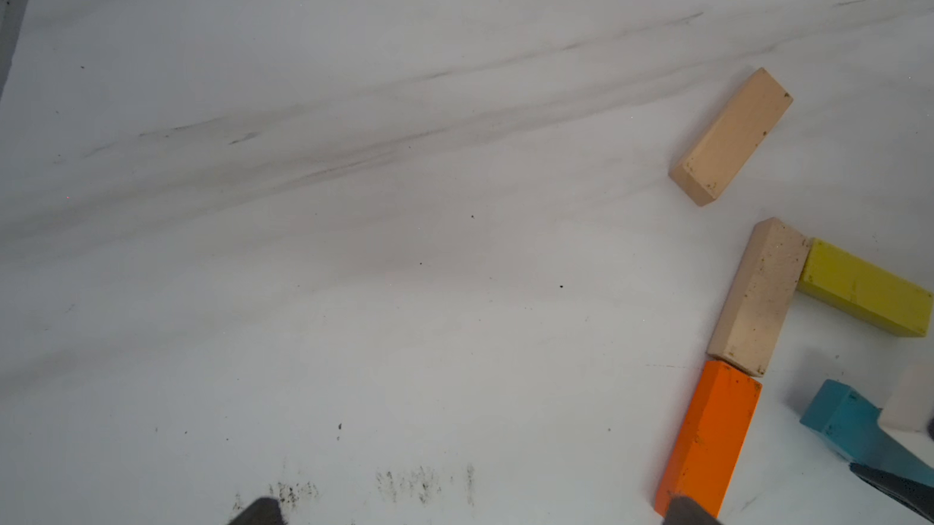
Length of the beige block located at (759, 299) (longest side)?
8.8 centimeters
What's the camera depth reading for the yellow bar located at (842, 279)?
24.4 centimeters
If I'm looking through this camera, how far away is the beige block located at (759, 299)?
23.4 centimeters
